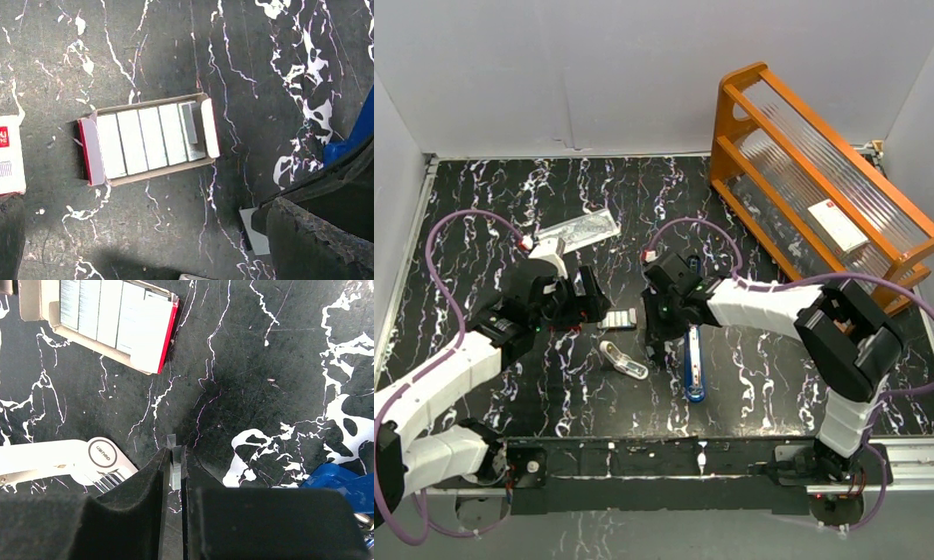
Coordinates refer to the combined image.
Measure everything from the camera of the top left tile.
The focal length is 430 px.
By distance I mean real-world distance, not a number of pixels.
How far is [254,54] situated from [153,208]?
0.393 ft

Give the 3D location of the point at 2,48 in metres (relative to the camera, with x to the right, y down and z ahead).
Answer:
(-0.093, -0.046, 0.211)

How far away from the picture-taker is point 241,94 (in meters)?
0.283

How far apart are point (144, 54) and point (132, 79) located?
17 millimetres

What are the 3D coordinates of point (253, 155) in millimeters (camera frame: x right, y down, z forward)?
(42, 10, 287)

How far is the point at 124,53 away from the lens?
243 mm

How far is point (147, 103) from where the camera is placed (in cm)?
24.7

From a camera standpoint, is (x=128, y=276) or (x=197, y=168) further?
(x=197, y=168)

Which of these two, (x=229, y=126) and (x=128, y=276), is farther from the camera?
(x=229, y=126)

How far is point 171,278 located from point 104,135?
97mm

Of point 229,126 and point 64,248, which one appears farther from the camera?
point 229,126

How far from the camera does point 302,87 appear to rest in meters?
0.308

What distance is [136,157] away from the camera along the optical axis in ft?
0.788

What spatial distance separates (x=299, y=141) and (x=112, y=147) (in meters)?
0.139

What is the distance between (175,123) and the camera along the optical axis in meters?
0.252

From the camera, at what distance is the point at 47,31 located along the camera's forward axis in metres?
0.222

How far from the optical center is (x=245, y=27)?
0.930 feet
